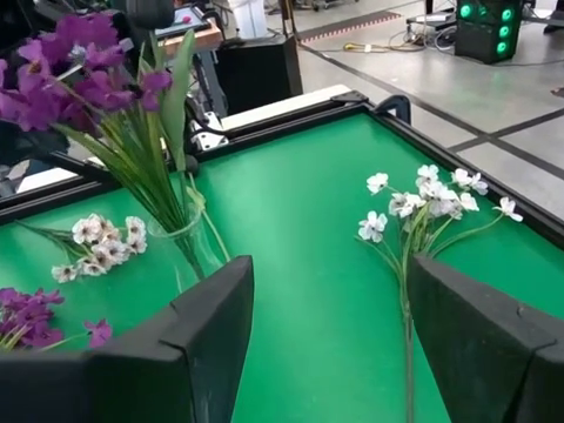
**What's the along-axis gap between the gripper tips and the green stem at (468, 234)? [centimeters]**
31.7

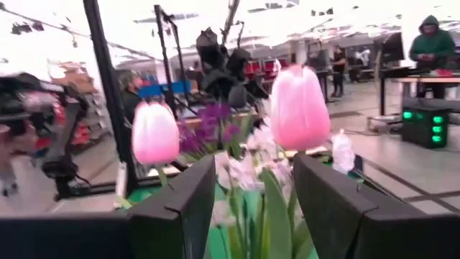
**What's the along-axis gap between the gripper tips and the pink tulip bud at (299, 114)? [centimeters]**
2.4

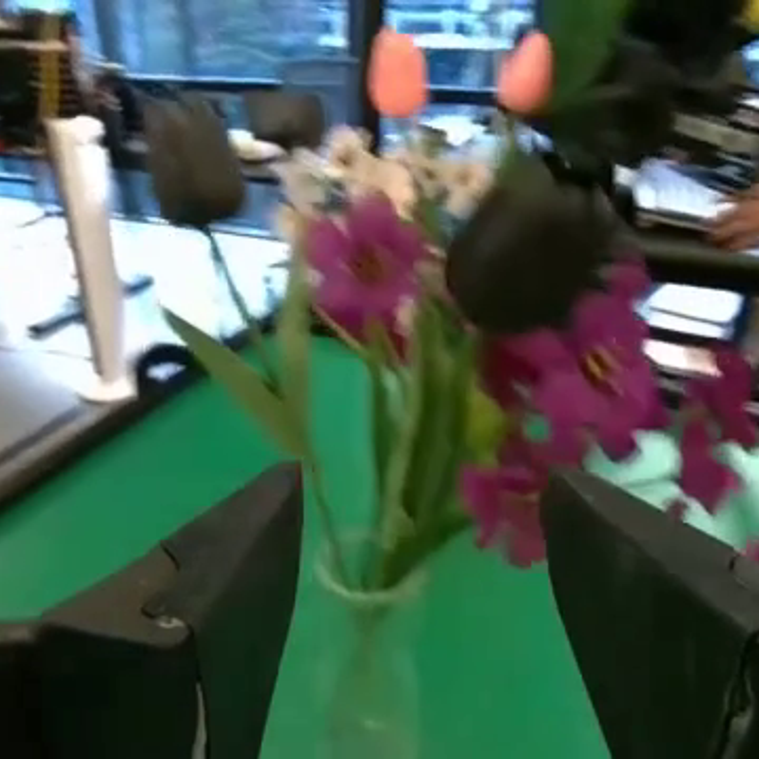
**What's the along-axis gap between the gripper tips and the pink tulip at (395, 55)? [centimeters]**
35.2

